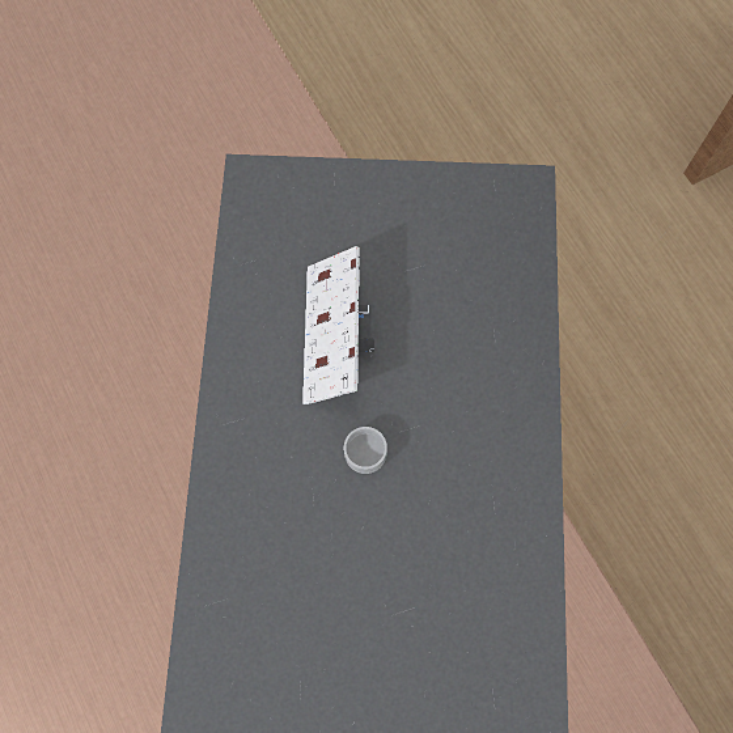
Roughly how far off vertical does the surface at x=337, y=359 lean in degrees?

47

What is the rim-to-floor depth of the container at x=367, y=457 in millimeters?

22

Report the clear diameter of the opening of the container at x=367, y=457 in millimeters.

41

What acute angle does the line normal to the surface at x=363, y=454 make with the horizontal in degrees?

90

